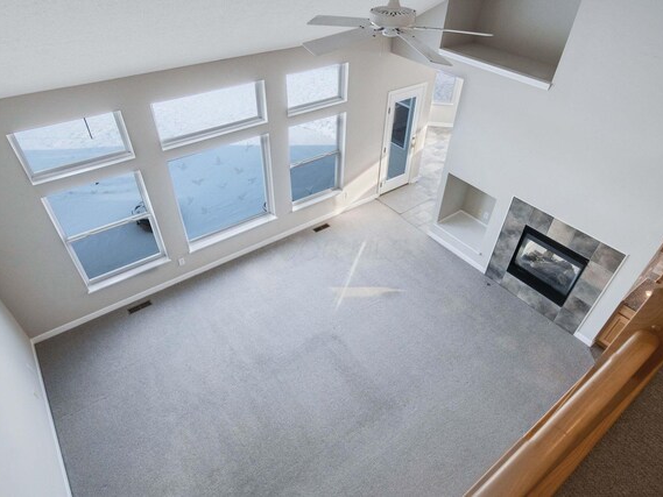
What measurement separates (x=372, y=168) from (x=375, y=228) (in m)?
1.12

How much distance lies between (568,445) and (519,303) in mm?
5672

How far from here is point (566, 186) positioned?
489 centimetres

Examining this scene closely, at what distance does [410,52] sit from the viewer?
606cm

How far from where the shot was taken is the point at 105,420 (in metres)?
4.52

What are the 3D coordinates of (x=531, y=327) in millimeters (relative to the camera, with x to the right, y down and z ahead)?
(2722, 1076, 5617)

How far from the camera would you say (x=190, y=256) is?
6.07m

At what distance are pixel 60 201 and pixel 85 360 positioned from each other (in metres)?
3.63

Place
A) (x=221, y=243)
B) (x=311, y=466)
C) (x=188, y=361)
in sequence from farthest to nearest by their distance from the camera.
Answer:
1. (x=221, y=243)
2. (x=188, y=361)
3. (x=311, y=466)

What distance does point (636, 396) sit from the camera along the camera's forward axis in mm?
1021

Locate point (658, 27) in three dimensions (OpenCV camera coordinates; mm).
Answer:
(2883, -1950, 3640)

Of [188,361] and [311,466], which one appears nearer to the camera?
[311,466]

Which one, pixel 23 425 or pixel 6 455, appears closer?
pixel 6 455

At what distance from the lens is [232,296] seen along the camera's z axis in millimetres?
5963

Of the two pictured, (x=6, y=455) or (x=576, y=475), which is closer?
(x=576, y=475)

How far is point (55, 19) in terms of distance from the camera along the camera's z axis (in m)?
2.74

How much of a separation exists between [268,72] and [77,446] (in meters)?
4.76

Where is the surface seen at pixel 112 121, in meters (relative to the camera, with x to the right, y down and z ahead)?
(-2.47, -1.43, 4.67)

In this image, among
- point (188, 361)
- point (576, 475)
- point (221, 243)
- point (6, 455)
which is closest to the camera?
point (576, 475)

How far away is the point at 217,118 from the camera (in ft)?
17.8

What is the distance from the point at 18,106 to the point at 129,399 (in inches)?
127

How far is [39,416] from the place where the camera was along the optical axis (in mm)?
4078

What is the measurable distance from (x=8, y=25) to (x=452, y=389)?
5.15m
